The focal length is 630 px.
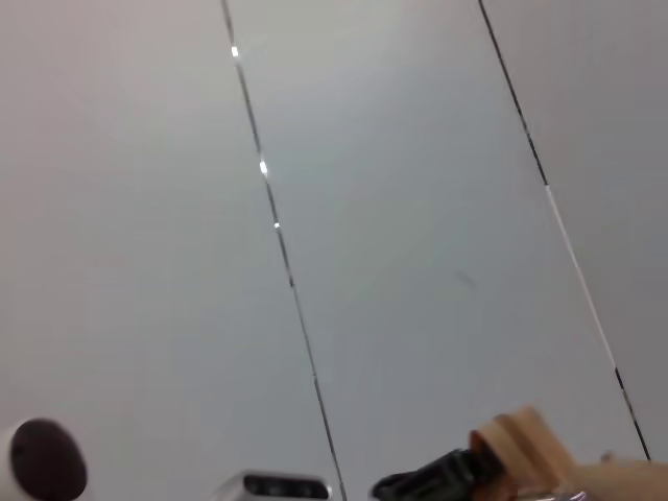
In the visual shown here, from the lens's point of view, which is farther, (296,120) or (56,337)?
(296,120)

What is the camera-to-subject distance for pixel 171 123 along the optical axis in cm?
87.9

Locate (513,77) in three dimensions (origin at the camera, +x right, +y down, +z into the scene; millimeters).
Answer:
(262, -266, 971)

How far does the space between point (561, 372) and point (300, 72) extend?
0.566 meters

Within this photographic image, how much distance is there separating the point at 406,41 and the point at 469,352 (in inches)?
18.73

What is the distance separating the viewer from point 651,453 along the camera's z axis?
866 mm

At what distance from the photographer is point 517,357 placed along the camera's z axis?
0.879m

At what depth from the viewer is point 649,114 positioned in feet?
2.860

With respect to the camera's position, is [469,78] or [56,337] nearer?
[56,337]

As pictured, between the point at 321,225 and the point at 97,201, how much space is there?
29.8 cm

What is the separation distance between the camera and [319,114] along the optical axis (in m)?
0.918

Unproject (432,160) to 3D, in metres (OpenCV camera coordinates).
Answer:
(0.135, -0.135, 0.929)

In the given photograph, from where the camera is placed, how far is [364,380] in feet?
2.753

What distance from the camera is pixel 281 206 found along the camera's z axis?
87.7 centimetres

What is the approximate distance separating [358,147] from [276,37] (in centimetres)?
20.6

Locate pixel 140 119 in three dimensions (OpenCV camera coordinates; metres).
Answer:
(-0.275, -0.182, 0.873)

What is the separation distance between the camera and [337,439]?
0.816m

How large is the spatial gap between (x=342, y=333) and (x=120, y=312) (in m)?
0.288

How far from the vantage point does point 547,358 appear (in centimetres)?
88.5

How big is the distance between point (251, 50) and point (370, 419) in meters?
0.547

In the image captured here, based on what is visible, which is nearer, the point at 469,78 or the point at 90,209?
the point at 90,209
